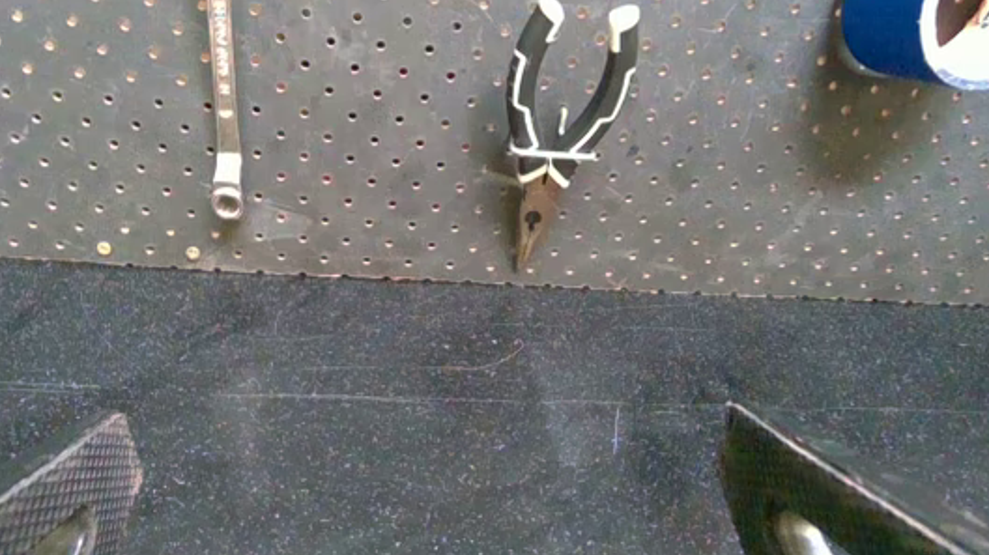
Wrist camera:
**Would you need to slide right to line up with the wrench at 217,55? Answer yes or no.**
no

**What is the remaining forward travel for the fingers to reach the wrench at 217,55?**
approx. 0.236 meters

